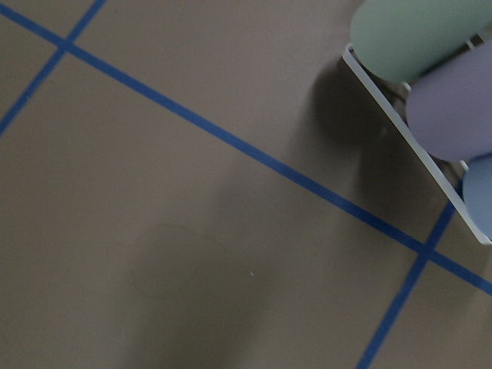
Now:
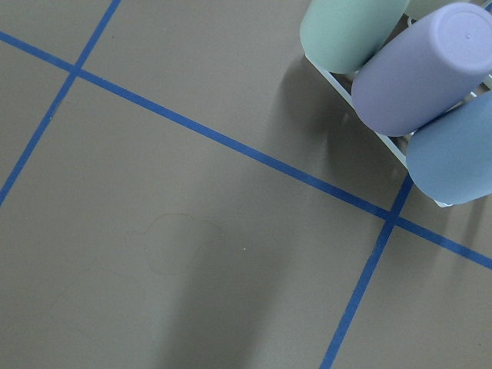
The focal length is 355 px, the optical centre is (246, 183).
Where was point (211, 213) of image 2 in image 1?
[218, 229]
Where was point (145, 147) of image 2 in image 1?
[144, 145]
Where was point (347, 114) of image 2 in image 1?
[385, 129]
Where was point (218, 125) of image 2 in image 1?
[233, 126]
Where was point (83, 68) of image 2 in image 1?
[75, 43]
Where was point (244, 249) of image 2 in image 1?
[254, 275]
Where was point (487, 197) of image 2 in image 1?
out of view
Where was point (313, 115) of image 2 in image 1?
[344, 125]
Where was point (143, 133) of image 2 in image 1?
[142, 127]
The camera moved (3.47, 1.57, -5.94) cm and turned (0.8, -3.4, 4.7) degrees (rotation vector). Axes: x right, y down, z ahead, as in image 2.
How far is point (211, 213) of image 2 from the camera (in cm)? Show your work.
In image 1: (218, 229)
Lens distortion: small
With the camera's turn undone = (218, 229) rotated by (-0.8, 3.4, -4.7) degrees = (243, 235)
Disparity in x = 243 - 211 = 32 px
Pixels from centre = 243 - 246 = -3 px
Depth = (focal length × move right - pixels from centre × move ahead) / disparity = (355 × 3.47 - (-3) × (-5.94)) / 32 = (1231.85 - 17.82) / 32 = 1214.03 / 32 = 37.9 cm
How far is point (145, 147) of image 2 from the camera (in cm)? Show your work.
In image 1: (144, 145)
Lens distortion: small
With the camera's turn undone = (144, 145) rotated by (-0.8, 3.4, -4.7) degrees = (164, 158)
Disparity in x = 164 - 145 = 19 px
Pixels from centre = 164 - 246 = -82 px
Depth = (focal length × move right - pixels from centre × move ahead) / disparity = (355 × 3.47 - (-82) × (-5.94)) / 19 = (1231.85 - 487.08) / 19 = 744.77 / 19 = 39.2 cm
